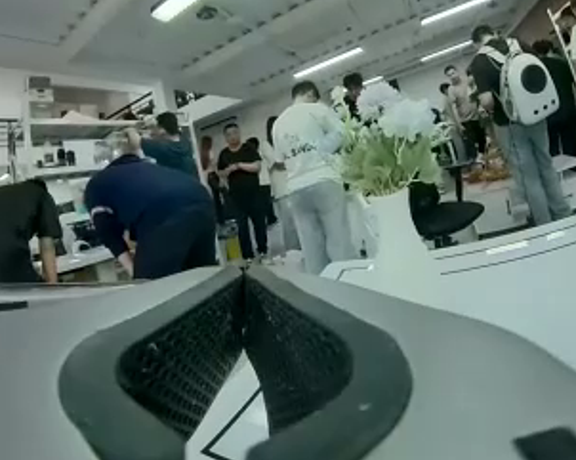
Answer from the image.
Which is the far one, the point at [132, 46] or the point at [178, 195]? The point at [132, 46]
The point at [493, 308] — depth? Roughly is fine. 0.4 m
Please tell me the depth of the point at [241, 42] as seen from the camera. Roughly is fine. 3.2 m
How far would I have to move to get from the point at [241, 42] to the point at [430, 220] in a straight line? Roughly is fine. 3.1 m
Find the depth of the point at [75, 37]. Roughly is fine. 1.9 m
